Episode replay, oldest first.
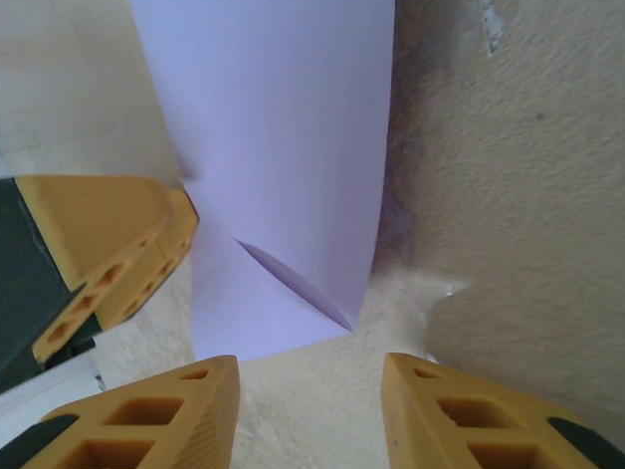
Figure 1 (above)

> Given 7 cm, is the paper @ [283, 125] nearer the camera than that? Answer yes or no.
no
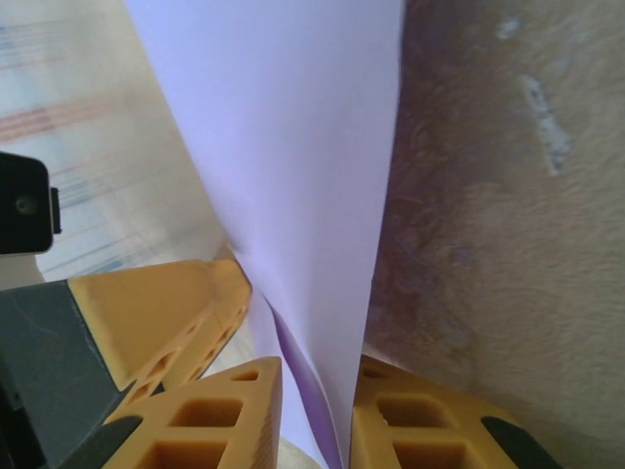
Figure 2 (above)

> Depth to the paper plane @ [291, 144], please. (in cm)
8.6 cm
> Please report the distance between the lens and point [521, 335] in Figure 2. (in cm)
6.3 cm
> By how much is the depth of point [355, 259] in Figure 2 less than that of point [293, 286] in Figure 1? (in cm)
3.9 cm
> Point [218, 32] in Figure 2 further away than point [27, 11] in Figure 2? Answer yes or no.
no
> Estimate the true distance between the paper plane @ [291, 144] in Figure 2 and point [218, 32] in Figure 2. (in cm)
3.3 cm
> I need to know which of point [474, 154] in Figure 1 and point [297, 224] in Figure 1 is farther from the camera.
point [297, 224] in Figure 1
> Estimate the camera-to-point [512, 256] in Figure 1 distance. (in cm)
7.3 cm
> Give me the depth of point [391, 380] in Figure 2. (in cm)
7.7 cm
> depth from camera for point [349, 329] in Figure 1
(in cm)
11.4 cm
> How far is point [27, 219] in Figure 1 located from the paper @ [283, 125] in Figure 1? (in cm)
7.3 cm
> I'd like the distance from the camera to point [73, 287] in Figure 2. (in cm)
10.9 cm
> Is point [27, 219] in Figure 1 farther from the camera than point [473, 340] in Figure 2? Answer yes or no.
yes
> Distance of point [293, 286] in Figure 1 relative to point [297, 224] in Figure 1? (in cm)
2.4 cm
